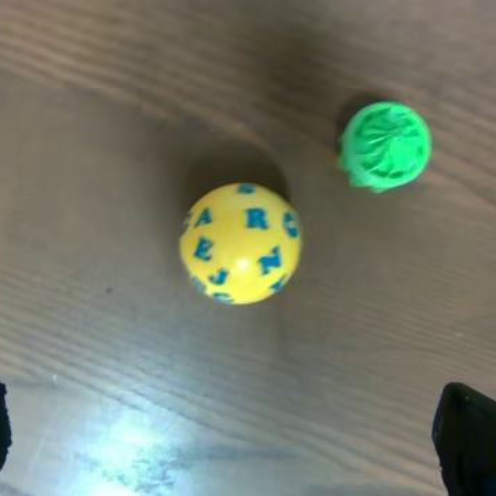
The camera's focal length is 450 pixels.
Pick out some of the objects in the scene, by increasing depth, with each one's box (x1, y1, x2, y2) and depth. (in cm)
- yellow ball: [180, 183, 302, 304], 22.0 cm
- green bottle cap: [340, 102, 431, 193], 26.5 cm

